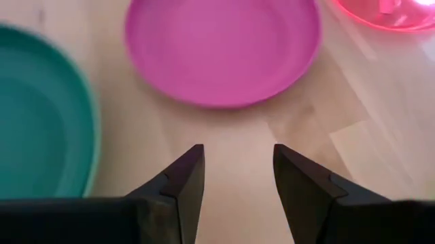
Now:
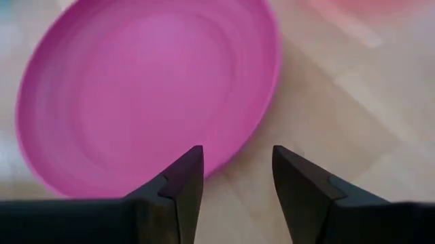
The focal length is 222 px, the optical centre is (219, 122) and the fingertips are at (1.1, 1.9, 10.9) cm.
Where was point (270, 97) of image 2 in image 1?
[300, 76]
